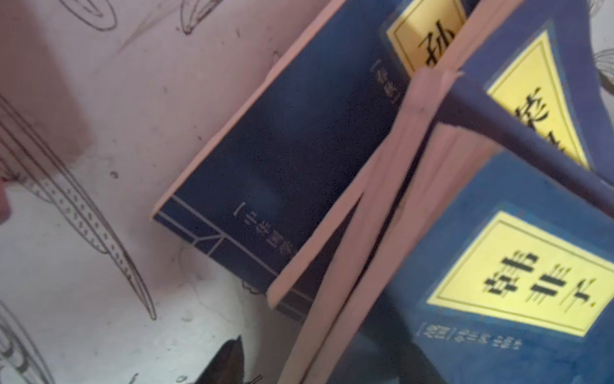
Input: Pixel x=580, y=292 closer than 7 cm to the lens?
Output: no
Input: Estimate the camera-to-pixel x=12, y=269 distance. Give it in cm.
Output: About 9.4 cm.
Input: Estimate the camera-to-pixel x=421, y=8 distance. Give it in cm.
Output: Its depth is about 10.2 cm.
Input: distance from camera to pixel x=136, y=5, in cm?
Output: Estimated at 9.2 cm.
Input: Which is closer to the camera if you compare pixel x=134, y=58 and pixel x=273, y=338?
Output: Pixel x=134, y=58, I think.
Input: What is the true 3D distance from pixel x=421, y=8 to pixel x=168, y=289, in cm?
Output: ~12.1 cm
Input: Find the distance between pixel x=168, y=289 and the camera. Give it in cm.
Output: About 11.2 cm from the camera.
